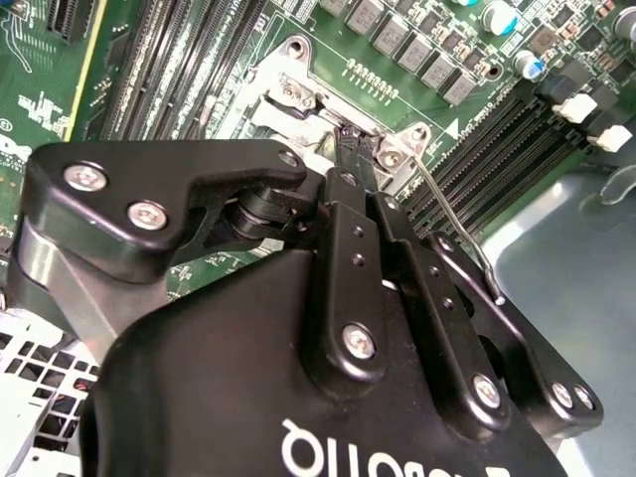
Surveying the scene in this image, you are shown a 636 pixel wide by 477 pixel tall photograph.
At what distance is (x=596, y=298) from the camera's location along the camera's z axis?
13.7cm

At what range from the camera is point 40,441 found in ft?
0.739

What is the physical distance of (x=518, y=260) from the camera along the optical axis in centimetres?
17.2

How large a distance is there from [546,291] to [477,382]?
3.95 inches

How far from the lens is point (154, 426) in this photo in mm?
50

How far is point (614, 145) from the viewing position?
0.134m

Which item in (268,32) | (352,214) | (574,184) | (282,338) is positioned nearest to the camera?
(282,338)

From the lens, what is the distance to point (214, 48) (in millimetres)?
133

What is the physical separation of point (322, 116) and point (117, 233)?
0.095m

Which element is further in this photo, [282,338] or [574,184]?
[574,184]

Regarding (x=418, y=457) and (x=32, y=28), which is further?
(x=32, y=28)

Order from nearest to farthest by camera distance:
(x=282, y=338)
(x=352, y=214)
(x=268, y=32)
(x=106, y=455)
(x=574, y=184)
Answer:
(x=106, y=455)
(x=282, y=338)
(x=352, y=214)
(x=268, y=32)
(x=574, y=184)

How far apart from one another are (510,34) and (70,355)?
1.006 feet

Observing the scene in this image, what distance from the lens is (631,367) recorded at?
0.119 meters

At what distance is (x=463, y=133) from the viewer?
0.501 feet

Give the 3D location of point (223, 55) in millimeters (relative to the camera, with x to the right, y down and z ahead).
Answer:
(-32, -63, 135)

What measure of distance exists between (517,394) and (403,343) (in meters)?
0.035

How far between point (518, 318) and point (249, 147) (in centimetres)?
9.0

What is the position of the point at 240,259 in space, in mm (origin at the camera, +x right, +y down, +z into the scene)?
(-38, 12, 200)

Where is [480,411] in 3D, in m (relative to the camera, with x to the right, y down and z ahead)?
(0.029, 0.031, 0.069)

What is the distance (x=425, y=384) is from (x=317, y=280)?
0.099 ft

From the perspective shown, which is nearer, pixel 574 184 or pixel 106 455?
pixel 106 455

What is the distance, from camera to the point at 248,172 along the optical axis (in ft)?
0.340
